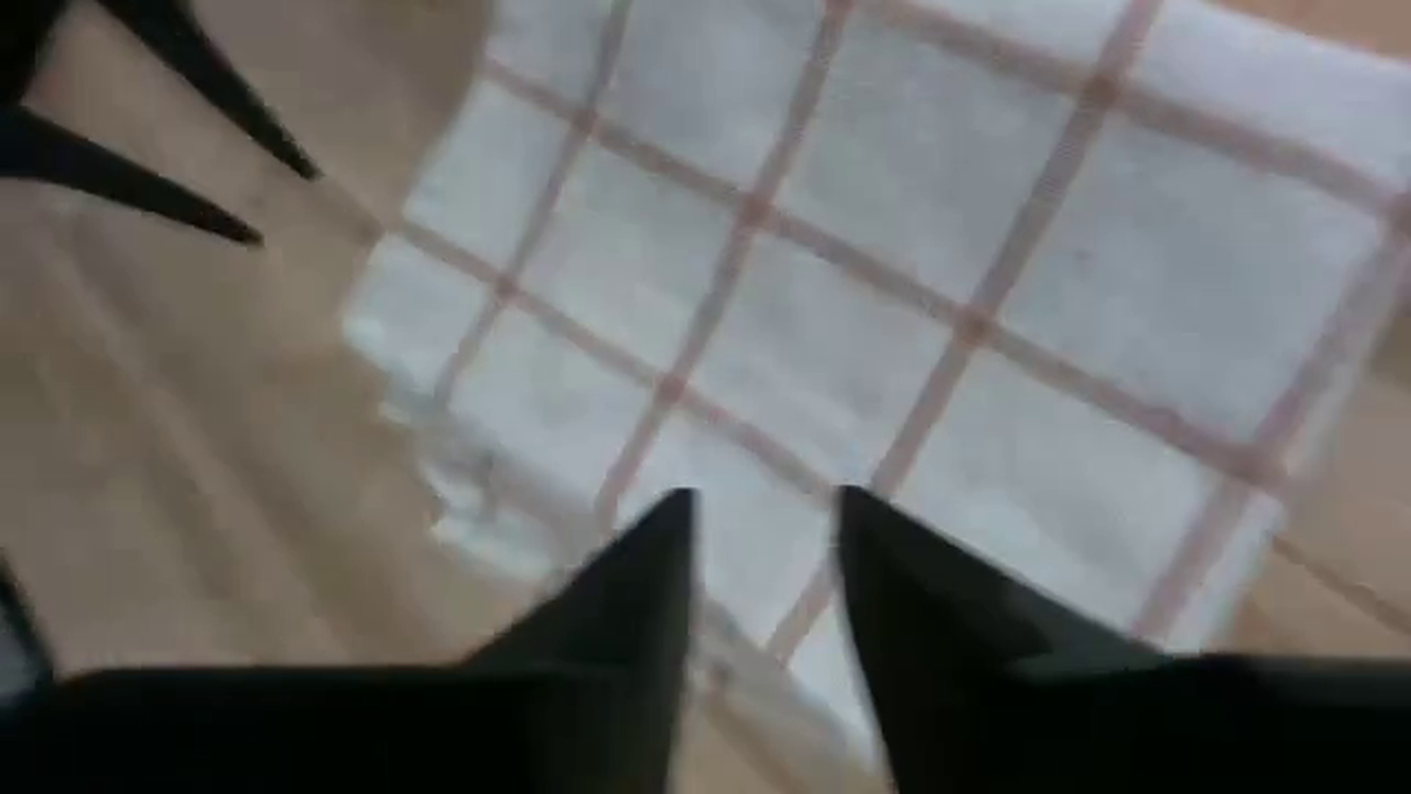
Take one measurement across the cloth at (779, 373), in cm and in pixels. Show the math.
True size ≈ 29.4 cm
Opposite edges: (389, 373), (1354, 373)
Size in the image = 1354 - 389 = 965 px
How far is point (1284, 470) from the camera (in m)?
0.16
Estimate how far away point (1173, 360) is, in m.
0.17
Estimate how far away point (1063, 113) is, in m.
0.19
